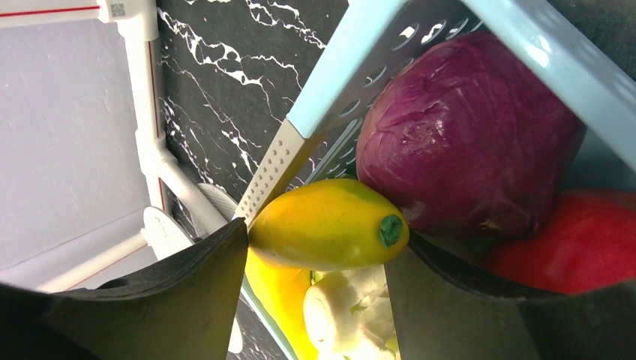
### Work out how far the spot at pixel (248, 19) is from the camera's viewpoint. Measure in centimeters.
22.5 centimetres

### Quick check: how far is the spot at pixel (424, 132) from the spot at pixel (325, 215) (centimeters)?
3.9 centimetres

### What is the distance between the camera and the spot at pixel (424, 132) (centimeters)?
9.6 centimetres

